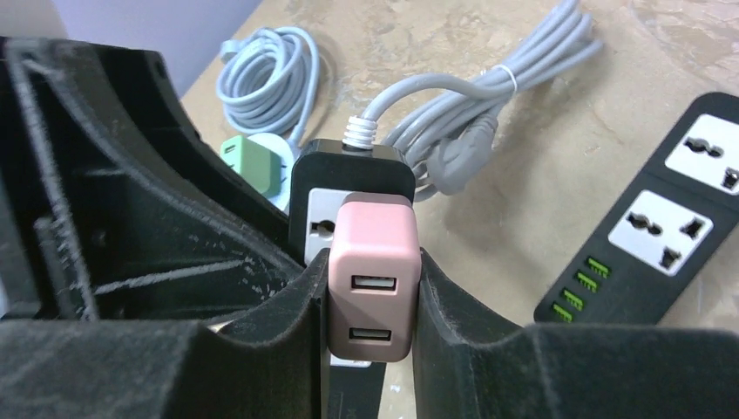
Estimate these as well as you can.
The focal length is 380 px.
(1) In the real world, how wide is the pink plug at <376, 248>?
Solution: 26 mm
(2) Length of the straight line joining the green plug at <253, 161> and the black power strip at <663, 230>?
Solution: 279 mm
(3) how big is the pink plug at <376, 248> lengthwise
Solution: 57 mm
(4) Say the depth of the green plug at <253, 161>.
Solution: 308 mm
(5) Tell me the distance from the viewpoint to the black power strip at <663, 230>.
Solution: 191 mm
